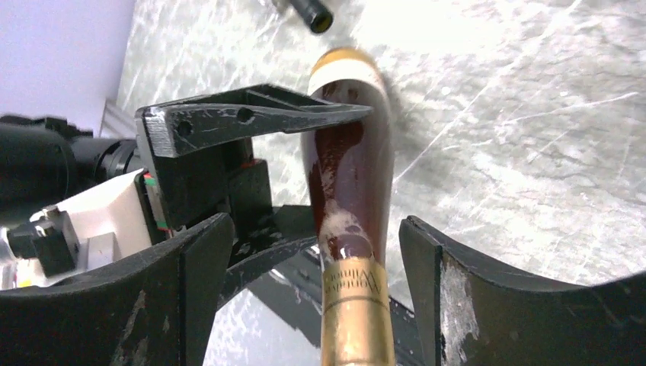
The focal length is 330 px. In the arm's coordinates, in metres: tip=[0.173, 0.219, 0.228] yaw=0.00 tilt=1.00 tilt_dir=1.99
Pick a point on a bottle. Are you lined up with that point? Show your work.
Bottle: at (346, 149)
Spot straight below the gripper: (440, 201)
Offset right in the picture ≈ -0.010 m
Offset up in the picture ≈ 0.038 m
Picture right, in the arm's axes = (cos(yaw), sin(yaw)) = (cos(0.00), sin(0.00)) = (1.000, 0.000)
Picture up, in the arm's axes = (-sin(yaw), cos(yaw)) = (0.000, 1.000)
Move = offset right × picture right + offset up × picture up = -0.010 × (1.000, 0.000) + 0.038 × (0.000, 1.000) = (-0.010, 0.038) m
Target = tip + move = (0.173, 0.219) + (-0.010, 0.038) = (0.163, 0.257) m
Length of the move = √((-0.010)² + 0.038²) = 0.039 m
Lined up (within 0.02 m)? 0.039 ≥ 0.02, so no
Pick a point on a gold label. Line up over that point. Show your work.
Gold label: at (357, 343)
Spot straight below the gripper: (440, 201)
Offset right in the picture ≈ 0.022 m, ignoring height (the point only appears left of the landing spot because of the viewpoint)
Offset up in the picture ≈ -0.048 m
Picture right, in the arm's axes = (cos(yaw), sin(yaw)) = (cos(0.00), sin(0.00)) = (1.000, 0.000)
Picture up, in the arm's axes = (-sin(yaw), cos(yaw)) = (0.000, 1.000)
Move = offset right × picture right + offset up × picture up = 0.022 × (1.000, 0.000) + (-0.048) × (0.000, 1.000) = (0.022, -0.048) m
Target = tip + move = (0.173, 0.219) + (0.022, -0.048) = (0.195, 0.171) m
Length of the move = √(0.022² + (-0.048)²) = 0.053 m
Lined up already (within 0.02 m)? 0.053 ≥ 0.02, so no
